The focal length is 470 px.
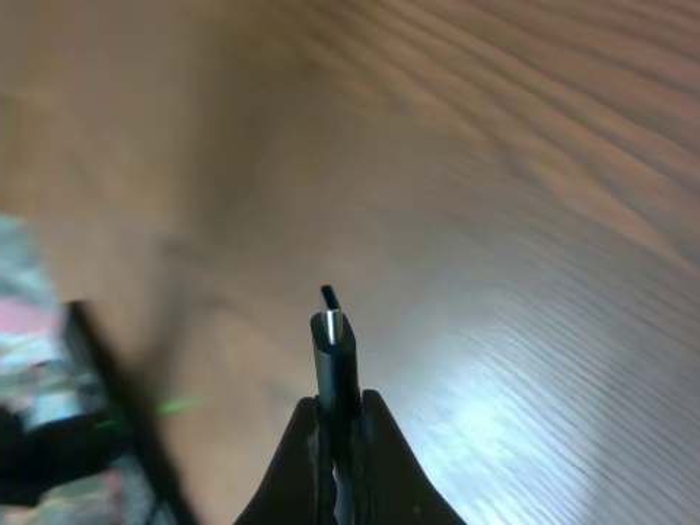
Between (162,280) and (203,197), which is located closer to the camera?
(203,197)

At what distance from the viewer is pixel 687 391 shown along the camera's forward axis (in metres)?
0.193

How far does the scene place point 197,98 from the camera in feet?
1.409

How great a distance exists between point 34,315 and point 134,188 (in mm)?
671

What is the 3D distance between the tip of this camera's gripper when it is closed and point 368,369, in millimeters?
205

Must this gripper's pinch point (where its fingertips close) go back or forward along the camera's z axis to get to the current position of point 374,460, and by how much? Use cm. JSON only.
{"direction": "back", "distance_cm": 2.5}

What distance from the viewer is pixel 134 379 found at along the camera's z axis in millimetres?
500

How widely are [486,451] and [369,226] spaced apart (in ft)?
0.467

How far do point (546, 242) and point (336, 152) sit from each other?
15.0 centimetres

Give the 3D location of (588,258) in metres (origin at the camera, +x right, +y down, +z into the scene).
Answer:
(0.107, -0.002, 0.217)

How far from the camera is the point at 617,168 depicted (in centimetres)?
21.0

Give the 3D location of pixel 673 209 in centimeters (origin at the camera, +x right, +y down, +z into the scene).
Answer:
(13.1, -2.2, 19.7)

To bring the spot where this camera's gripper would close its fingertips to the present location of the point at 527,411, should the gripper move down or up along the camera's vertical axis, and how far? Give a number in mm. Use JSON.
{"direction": "down", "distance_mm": 38}

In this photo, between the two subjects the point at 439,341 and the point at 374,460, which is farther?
the point at 439,341

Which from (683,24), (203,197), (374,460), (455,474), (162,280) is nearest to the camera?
(374,460)

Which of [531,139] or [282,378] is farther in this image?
[282,378]

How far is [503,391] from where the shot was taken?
242 millimetres

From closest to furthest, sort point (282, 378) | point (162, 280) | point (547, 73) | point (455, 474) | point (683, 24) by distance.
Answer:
point (683, 24) → point (547, 73) → point (455, 474) → point (282, 378) → point (162, 280)

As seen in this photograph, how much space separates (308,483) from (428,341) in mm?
212

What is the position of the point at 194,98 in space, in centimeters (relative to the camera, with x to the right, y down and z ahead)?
(-14.5, -15.3, 43.3)

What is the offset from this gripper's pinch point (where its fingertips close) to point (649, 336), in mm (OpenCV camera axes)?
(129, -4, 107)

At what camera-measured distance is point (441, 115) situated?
0.874 ft

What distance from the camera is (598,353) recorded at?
214 millimetres

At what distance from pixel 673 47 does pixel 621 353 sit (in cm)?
12.9

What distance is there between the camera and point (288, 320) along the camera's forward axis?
1.132 feet

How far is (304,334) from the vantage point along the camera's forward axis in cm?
33.5

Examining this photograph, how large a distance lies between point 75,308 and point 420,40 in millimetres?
538
